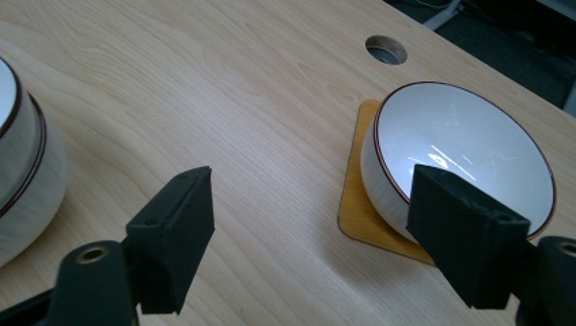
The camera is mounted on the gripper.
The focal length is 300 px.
<question>Guess how far the spot at pixel (97, 207) is from the lens. Give it in millimetres. Just the number.</question>
<answer>189</answer>
<question>Point to a white bowl. It may not be in the frame, in which case answer None.</question>
<answer>(462, 146)</answer>
